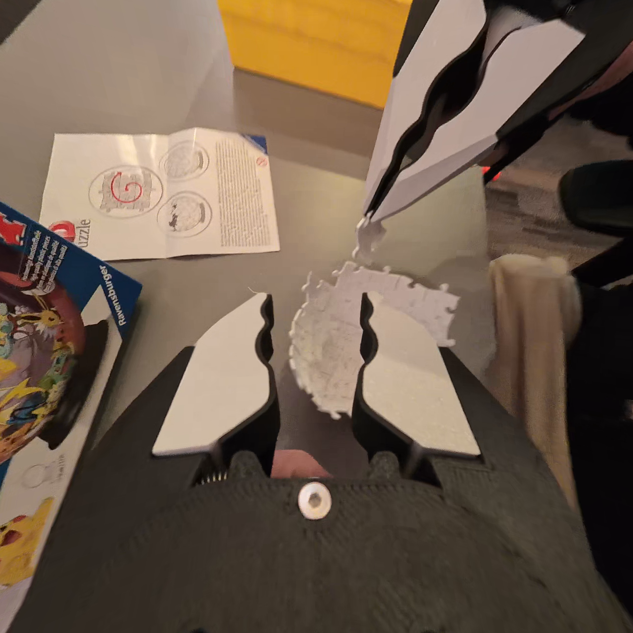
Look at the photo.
- farther item, the spot at pixel <566, 305> vs the spot at pixel <107, 375>: spot at pixel <566, 305>
- the spot at pixel <537, 317> camera range (centimetres): 27.4
- the spot at pixel <629, 602> camera distance (centimetres): 19.1
- closer: the spot at pixel <139, 218> or the spot at pixel <305, 437>: spot at pixel <305, 437>
- the spot at pixel <627, 290> camera range (centimetres): 25.6
